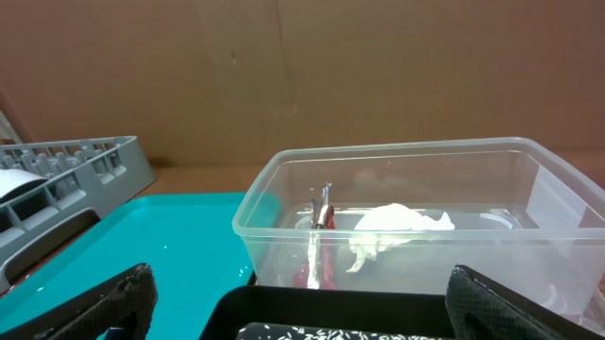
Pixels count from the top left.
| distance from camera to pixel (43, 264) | 17.9 inches. |
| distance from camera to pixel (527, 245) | 9.1 inches. |
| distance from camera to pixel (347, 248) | 10.6 inches. |
